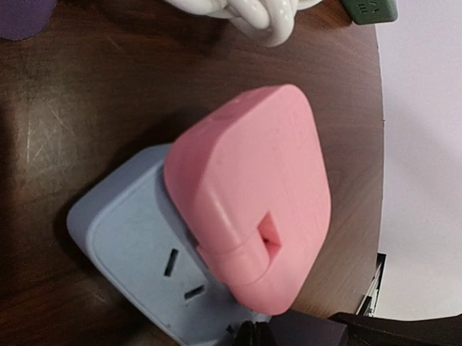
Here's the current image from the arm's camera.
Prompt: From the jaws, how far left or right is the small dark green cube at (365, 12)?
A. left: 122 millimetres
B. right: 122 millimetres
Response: B.

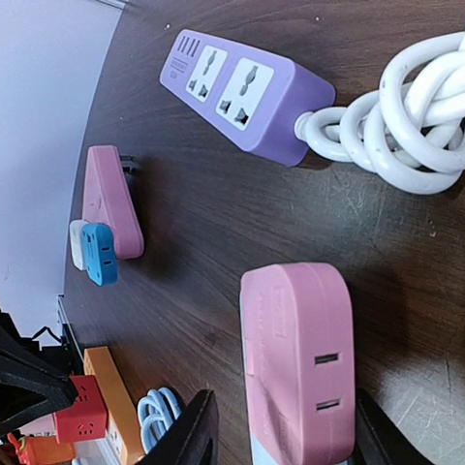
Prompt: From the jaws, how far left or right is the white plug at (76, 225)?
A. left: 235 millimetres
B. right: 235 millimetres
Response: A.

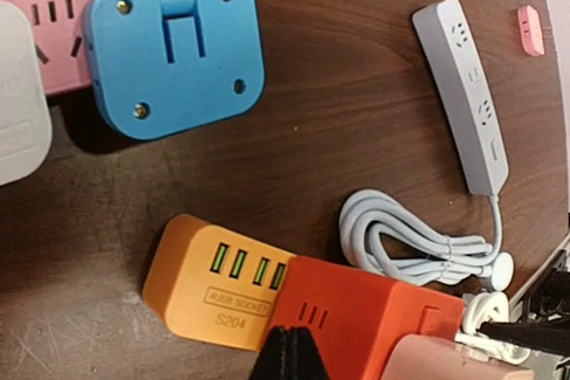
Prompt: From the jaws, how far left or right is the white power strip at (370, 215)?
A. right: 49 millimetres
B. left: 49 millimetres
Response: A.

